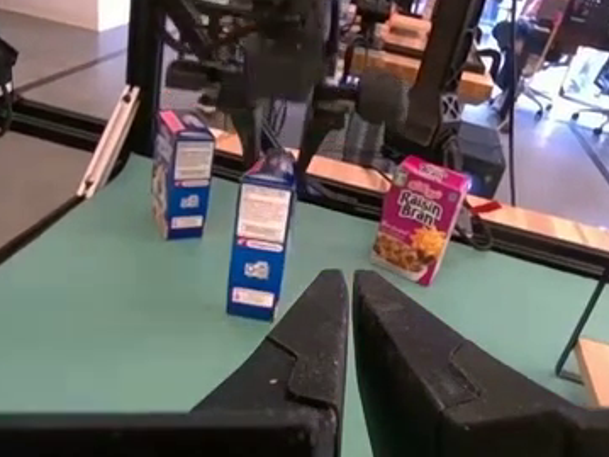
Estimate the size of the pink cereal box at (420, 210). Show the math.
Physical size ≈ 12.4 cm
Opposite edges: (397, 271), (437, 166)
Size in the image = √((437 − 397)² + (271 − 166)²) = 112 px
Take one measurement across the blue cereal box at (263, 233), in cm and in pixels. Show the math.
Physical size ≈ 4.3 cm
Opposite edges: (234, 229), (286, 237)
Size in the image = √((286 − 234)² + (237 − 229)²) = 53 px
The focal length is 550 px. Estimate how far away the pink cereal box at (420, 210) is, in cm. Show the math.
Depth = focal length × physical size ÷ size in the image = 550 × 12.4 ÷ 112 = 60.9 cm
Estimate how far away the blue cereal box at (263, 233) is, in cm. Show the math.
Depth = focal length × physical size ÷ size in the image = 550 × 4.3 ÷ 53 = 44.6 cm
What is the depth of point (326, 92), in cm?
42.5
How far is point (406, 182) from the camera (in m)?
0.574
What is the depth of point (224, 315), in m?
0.501
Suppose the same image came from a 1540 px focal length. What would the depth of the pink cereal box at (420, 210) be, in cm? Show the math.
Depth = focal length × physical size ÷ size in the image = 1540 × 12.4 ÷ 112 = 170.5 cm
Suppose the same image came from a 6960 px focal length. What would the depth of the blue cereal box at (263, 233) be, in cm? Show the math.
Depth = focal length × physical size ÷ size in the image = 6960 × 4.3 ÷ 53 = 564.7 cm
